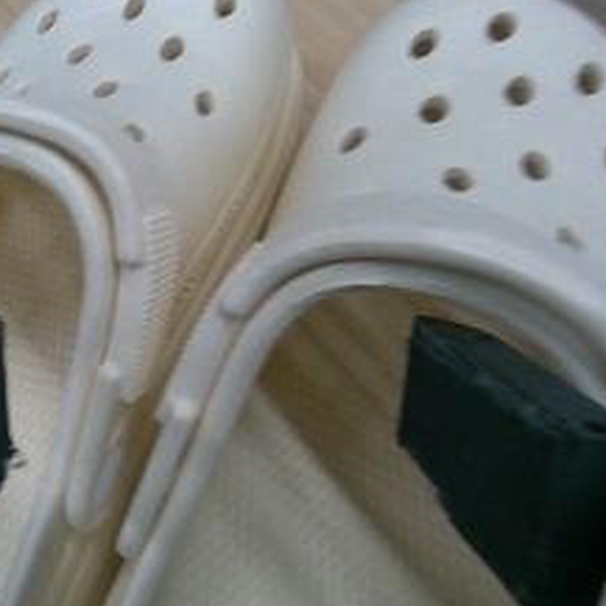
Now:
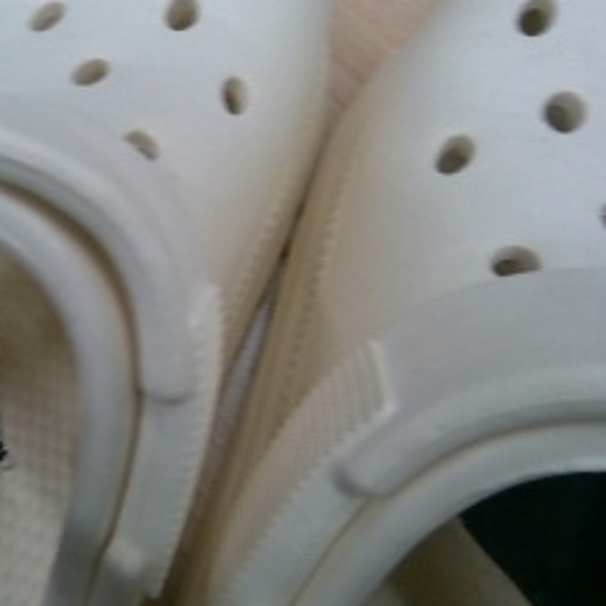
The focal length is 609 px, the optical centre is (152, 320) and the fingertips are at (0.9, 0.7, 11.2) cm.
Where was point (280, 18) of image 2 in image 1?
[246, 51]
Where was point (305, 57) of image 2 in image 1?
[262, 77]
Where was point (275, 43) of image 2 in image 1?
[241, 69]
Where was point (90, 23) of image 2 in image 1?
[108, 58]
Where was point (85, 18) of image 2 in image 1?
[104, 54]
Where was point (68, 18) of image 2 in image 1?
[93, 54]
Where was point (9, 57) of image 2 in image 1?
[52, 81]
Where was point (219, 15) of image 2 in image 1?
[198, 50]
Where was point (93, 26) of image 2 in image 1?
[110, 59]
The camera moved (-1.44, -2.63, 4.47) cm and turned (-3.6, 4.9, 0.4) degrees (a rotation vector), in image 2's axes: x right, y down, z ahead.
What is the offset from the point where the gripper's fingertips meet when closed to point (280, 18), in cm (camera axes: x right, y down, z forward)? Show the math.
Match in image 1: (246, 51)
Lens distortion: small
Corrected for the turn = (246, 51) rotated by (3.6, -4.9, -0.4) degrees = (193, 6)
Parallax in x = 193 - 280 = -87 px
Pixels from centre = 193 - 152 = 41 px
Depth = (focal length × move right - pixels from centre × move ahead) / parallax = (609 × (-1.44) - 41 × 4.47) / (-87) = (-876.96 - 183.27) / (-87) = -1060.23 / (-87) = 12.2 cm
Right of the camera = (x - centre x) × depth / focal length = (280 - 152) × 12.2 / 609 = 2.6 cm
Down from the camera = (y - centre y) × depth / focal length = (18 - 320) × 12.2 / 609 = -6.0 cm
Offset = (right, down, depth) - fingertips = (2.6, -6.0, 12.2) - (0.9, 0.7, 11.2) = (1.7, -6.7, 1.0) cm
Between the fingers? no
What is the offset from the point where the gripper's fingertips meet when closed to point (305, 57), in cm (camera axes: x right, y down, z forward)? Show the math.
Match in image 1: (262, 77)
Lens distortion: small
Corrected for the turn = (262, 77) rotated by (3.6, -4.9, -0.4) degrees = (209, 34)
Parallax in x = 209 - 305 = -96 px
Pixels from centre = 209 - 152 = 57 px
Depth = (focal length × move right - pixels from centre × move ahead) / parallax = (609 × (-1.44) - 57 × 4.47) / (-96) = (-876.96 - 254.79) / (-96) = -1131.75 / (-96) = 11.8 cm
Right of the camera = (x - centre x) × depth / focal length = (305 - 152) × 11.8 / 609 = 3.0 cm
Down from the camera = (y - centre y) × depth / focal length = (57 - 320) × 11.8 / 609 = -5.1 cm
Offset = (right, down, depth) - fingertips = (3.0, -5.1, 11.8) - (0.9, 0.7, 11.2) = (2.1, -5.8, 0.6) cm
Between the fingers? no
